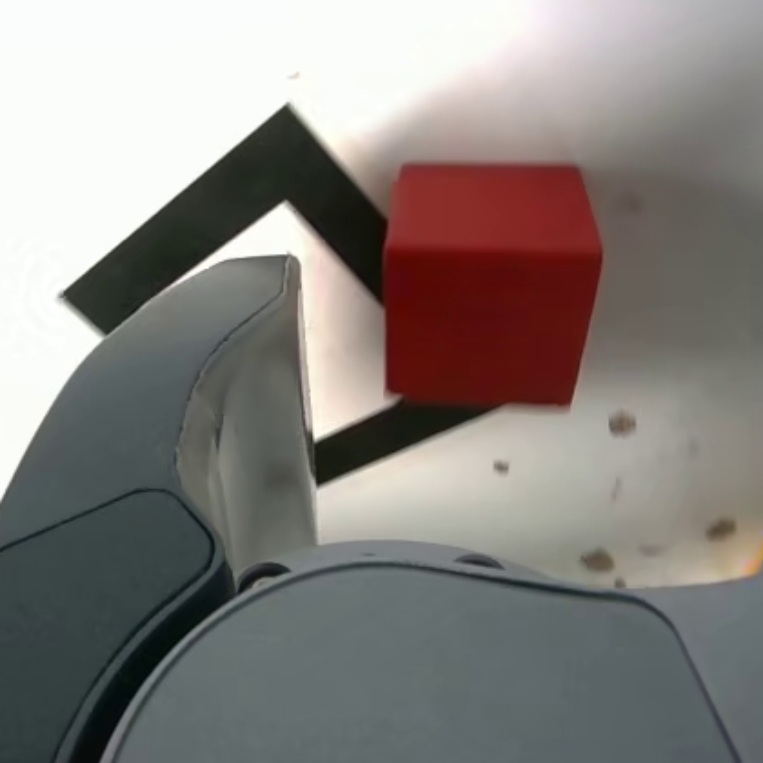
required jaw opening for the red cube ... 40 mm
